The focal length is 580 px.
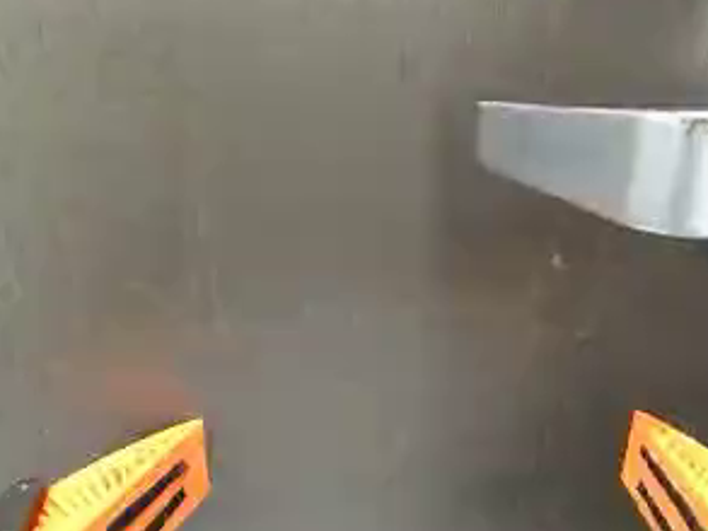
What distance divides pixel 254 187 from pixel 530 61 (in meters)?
0.11

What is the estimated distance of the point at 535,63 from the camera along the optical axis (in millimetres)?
206

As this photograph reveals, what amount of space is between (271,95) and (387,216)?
58 millimetres

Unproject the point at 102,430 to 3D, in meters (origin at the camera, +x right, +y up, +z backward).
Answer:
(-0.097, -0.065, -0.228)

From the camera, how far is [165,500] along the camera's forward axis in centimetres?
17.1

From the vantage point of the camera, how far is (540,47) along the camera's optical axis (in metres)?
0.20

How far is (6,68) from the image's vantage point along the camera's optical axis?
193 millimetres

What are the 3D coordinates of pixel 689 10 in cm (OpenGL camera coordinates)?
(11.9, 9.0, -20.0)

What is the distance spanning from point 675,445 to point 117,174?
0.642ft

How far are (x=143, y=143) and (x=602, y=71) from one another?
16.4cm

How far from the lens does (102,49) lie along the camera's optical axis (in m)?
0.19

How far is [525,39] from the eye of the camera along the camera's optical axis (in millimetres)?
203

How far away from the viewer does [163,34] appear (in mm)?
194

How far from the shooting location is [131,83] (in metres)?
0.20

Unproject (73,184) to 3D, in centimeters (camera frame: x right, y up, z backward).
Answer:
(-9.5, 2.7, -20.7)

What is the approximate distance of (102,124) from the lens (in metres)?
0.20
